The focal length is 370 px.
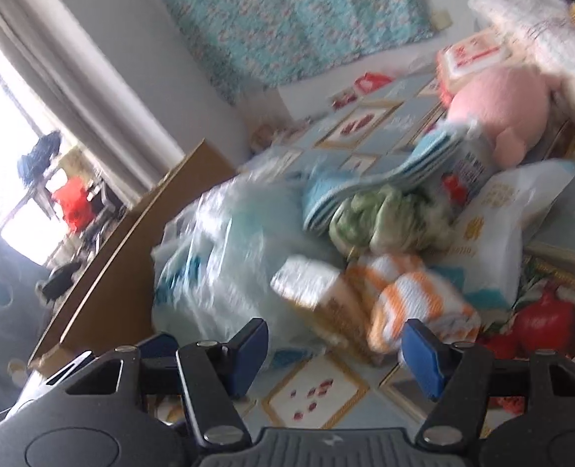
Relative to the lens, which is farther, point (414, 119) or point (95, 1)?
point (95, 1)

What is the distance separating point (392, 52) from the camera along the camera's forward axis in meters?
1.71

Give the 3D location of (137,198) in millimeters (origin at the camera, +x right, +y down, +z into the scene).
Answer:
(-842, -196, 1953)

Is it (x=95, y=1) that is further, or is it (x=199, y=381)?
(x=95, y=1)

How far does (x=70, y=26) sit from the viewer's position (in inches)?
58.04

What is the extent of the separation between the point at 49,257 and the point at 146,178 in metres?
1.41

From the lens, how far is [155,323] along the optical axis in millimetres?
348

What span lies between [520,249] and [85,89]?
2.11 meters

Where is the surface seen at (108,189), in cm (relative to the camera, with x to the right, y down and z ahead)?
(-113.0, -27.6, 213.3)

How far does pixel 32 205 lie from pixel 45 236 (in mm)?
282

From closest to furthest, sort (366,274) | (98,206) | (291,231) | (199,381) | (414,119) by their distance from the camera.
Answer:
(199,381) < (366,274) < (291,231) < (414,119) < (98,206)

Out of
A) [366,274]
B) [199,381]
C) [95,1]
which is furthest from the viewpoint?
[95,1]

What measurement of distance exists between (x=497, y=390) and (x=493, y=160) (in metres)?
0.23

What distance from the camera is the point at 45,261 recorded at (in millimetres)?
2485

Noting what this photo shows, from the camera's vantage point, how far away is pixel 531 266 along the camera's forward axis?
199 mm

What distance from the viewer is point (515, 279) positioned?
6.81 inches

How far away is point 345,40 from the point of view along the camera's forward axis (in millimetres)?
1759

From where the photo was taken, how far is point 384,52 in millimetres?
1725

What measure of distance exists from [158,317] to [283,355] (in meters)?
0.13

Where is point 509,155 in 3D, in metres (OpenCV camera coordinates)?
(0.167, -0.061, 0.242)

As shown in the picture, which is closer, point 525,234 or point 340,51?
point 525,234

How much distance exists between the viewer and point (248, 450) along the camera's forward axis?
0.05 metres

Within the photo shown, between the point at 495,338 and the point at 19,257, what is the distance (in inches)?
116.53
